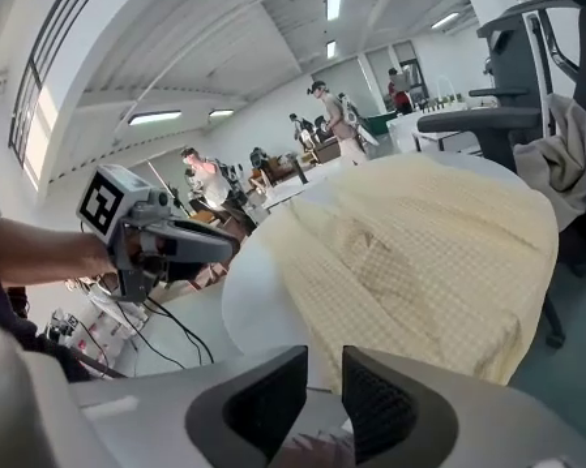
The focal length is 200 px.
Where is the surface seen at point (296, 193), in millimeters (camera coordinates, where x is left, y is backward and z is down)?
(-24, -1346, -277)

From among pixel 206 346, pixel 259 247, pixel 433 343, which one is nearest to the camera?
pixel 433 343

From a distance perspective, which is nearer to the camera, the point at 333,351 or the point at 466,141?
the point at 333,351

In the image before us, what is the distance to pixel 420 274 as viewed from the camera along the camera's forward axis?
0.14 meters

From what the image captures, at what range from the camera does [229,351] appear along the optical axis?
1.16 m

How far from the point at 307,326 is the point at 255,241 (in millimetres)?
268

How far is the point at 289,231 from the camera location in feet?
1.21

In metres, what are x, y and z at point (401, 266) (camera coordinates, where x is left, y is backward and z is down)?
(-0.097, -0.158, 0.029)

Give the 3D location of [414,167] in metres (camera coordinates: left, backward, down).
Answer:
(-0.212, -0.304, -0.124)

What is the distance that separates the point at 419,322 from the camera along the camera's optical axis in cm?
11.6

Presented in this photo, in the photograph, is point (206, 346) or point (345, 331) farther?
point (206, 346)

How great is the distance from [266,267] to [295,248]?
2.18 inches

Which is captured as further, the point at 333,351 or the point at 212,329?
the point at 212,329

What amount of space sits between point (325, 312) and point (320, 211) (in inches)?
8.47

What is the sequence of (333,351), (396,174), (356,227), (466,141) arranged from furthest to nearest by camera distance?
(466,141) → (396,174) → (356,227) → (333,351)

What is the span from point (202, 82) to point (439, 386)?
481.1 cm

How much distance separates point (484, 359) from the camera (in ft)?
0.25

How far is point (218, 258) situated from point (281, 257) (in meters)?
0.11

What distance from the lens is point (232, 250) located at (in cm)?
23.7

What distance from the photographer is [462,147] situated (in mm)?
1010

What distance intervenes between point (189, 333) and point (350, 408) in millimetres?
1907

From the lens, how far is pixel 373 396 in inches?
2.48

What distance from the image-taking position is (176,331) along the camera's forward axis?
1704mm
